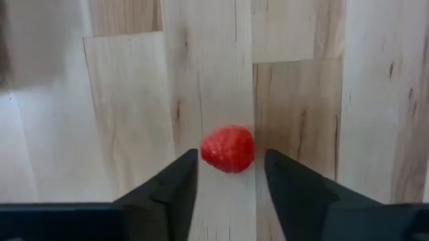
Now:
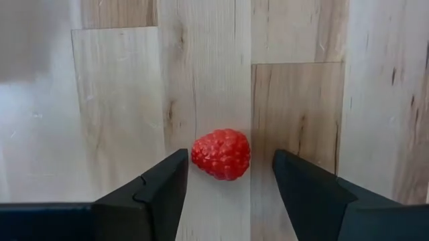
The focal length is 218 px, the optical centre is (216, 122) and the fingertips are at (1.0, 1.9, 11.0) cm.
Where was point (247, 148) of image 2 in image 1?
[251, 143]
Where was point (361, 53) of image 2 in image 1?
[359, 49]
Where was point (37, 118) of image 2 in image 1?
[56, 120]
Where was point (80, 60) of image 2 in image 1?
[93, 66]
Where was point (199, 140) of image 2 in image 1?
[206, 138]
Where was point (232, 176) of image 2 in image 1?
[238, 169]
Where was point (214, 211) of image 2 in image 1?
[222, 201]
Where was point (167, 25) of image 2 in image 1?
[172, 30]
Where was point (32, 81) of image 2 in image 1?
[49, 85]
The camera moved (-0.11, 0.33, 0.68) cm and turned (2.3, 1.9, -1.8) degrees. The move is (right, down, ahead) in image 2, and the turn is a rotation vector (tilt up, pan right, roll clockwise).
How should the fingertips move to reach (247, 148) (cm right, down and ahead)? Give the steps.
Same point in image 1: (251, 143)
Lens distortion: small
With the camera's turn undone = (251, 143) rotated by (-2.3, -1.9, 1.8) degrees = (243, 153)
Shift in y = 153 - 148 = 5 px, too small to triangulate
Estimated depth ≈ 10.2 cm
Right of the camera = (x - centre x) · depth / focal length = (247 - 216) · 10.2 / 218 = 1.5 cm
Down from the camera = (y - centre y) · depth / focal length = (148 - 122) · 10.2 / 218 = 1.2 cm
Offset = (right, down, depth) - fingertips = (1.5, 1.2, 10.2) - (1.0, 1.9, 11.0) = (0.5, -0.7, -0.8) cm
Between the fingers? yes
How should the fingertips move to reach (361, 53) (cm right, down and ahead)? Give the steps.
Same point in image 1: (359, 49)
Lens distortion: small
With the camera's turn undone = (359, 49) rotated by (-2.3, -1.9, 1.8) degrees = (349, 64)
Shift in x = 349 - 361 = -12 px
Pixels from centre = 349 - 216 = 133 px
Depth = (focal length · move right - pixels from centre · move ahead) / shift = (218 · (-0.11) - 133 · 0.68) / (-12) = (-23.98 - 90.44) / (-12) = -114.42 / (-12) = 9.5 cm
Right of the camera = (x - centre x) · depth / focal length = (361 - 216) · 9.5 / 218 = 6.3 cm
Down from the camera = (y - centre y) · depth / focal length = (53 - 122) · 9.5 / 218 = -3.0 cm
Offset = (right, down, depth) - fingertips = (6.3, -3.0, 9.5) - (1.0, 1.9, 11.0) = (5.3, -4.9, -1.5) cm
Between the fingers? no
